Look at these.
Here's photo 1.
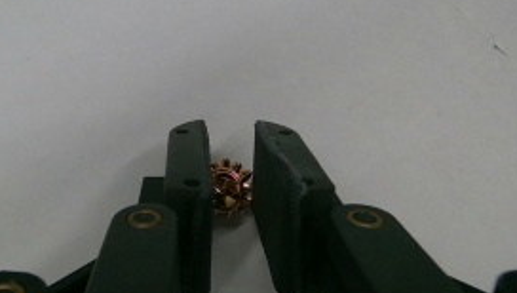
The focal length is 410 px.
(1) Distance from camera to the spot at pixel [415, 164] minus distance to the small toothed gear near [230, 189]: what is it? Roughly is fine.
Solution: 1 in
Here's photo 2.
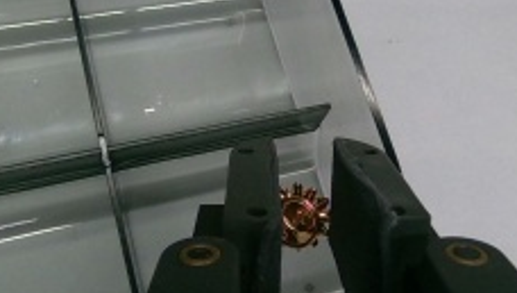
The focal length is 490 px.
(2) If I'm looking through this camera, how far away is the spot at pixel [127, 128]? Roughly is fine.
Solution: 6 in
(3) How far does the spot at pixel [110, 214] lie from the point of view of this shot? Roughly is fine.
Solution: 5 in
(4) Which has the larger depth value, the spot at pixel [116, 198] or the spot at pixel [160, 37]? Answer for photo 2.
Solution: the spot at pixel [160, 37]
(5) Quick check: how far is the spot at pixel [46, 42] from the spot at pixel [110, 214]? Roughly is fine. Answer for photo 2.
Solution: 2 in
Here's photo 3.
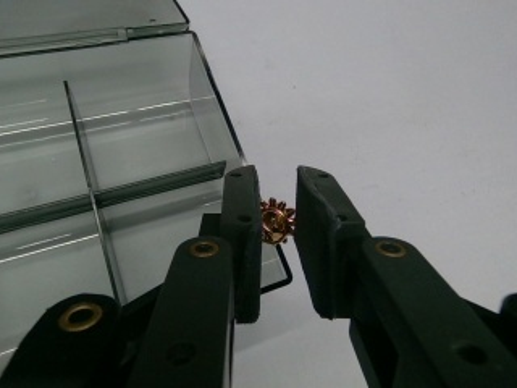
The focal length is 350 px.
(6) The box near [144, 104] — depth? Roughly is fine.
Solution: 7 in
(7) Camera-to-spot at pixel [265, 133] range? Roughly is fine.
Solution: 8 in
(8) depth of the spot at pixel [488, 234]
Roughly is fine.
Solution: 8 in
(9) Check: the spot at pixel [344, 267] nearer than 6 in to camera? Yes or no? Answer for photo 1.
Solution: yes
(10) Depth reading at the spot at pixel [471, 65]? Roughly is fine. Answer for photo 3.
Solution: 10 in
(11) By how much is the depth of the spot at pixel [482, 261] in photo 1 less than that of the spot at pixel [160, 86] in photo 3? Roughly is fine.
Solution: 3 in
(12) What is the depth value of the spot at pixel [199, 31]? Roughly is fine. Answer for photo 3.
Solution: 9 in
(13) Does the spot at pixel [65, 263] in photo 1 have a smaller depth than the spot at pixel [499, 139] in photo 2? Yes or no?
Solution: yes
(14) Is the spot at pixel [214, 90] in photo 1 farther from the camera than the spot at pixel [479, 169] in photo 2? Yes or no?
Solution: no
